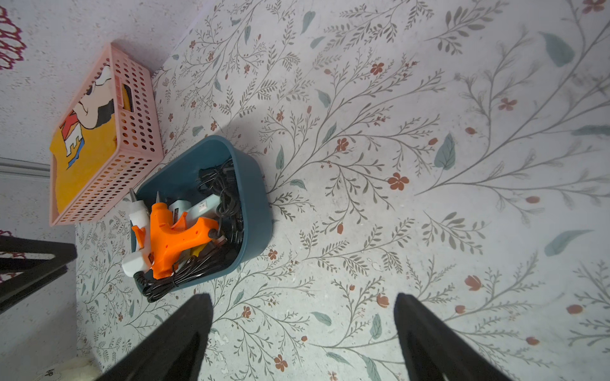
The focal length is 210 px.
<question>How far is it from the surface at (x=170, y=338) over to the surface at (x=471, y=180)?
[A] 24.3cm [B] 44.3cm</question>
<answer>A</answer>
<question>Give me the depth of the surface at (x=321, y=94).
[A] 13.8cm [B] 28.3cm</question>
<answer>B</answer>
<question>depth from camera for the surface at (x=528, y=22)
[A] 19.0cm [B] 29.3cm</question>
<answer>A</answer>
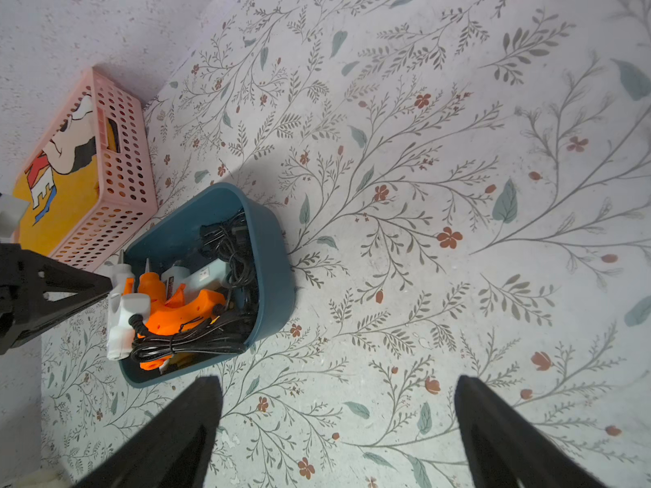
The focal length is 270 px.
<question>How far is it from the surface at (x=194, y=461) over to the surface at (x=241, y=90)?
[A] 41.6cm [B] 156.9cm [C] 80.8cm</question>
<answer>A</answer>
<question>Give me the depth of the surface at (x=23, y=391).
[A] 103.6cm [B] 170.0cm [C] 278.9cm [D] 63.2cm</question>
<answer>D</answer>
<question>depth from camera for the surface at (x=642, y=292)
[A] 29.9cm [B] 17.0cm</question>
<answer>B</answer>
